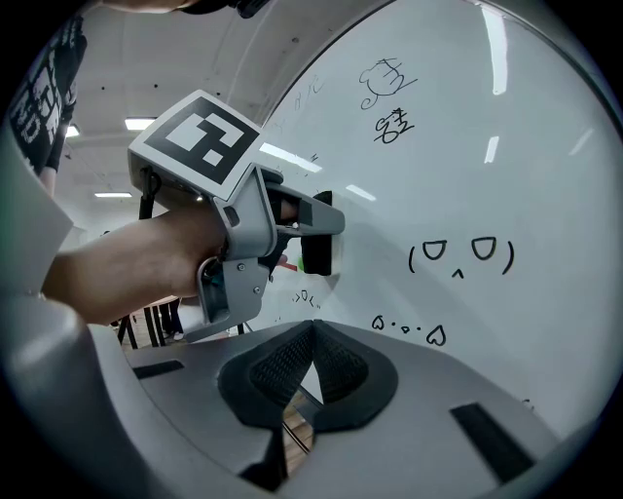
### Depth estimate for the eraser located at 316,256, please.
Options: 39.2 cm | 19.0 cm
19.0 cm

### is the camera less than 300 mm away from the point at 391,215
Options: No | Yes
Yes

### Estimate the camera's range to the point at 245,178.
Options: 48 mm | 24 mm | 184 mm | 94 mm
94 mm

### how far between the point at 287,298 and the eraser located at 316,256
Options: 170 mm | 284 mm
170 mm

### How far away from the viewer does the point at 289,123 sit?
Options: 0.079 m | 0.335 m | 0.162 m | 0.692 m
0.335 m

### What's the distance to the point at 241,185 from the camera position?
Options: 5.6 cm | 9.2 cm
9.2 cm

